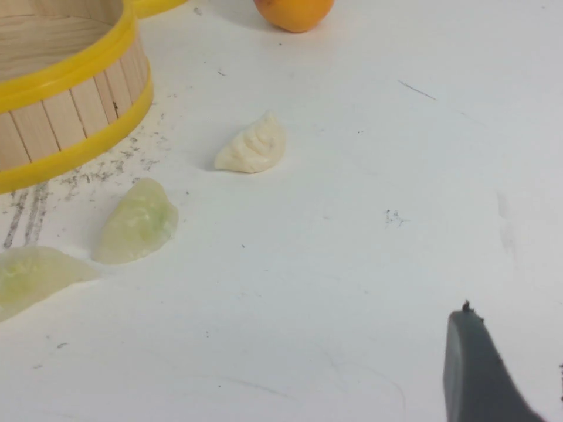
1. Is the gap between the camera and pixel (438,272) smaller than 15 cm?
No.
2. Guess how far pixel (110,64) is from the lens. Roughly is fine.
36 cm.
3. distance pixel (236,104) and pixel (113,52)
Roughly is fine.
10 cm.
4. Estimate how far from the lens pixel (238,106) is. Roughly is fine.
42 cm.
